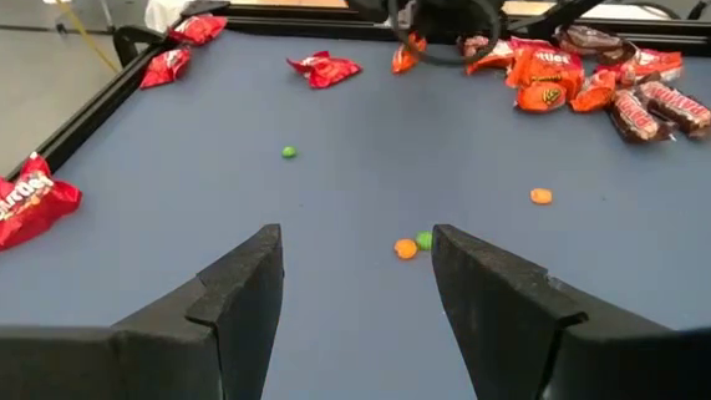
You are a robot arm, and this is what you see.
The sideways and vertical offset from the gripper's axis to the orange candy wrapper at [402, 62] is 8.9 cm right and 2.0 cm up.
The arm's lateral step to align the jaws with the red candy at [21, 206] is 25.4 cm left.
The forward offset of the red candy at [21, 206] from the gripper's fingertips along the gripper's pointing direction is 19.9 cm.
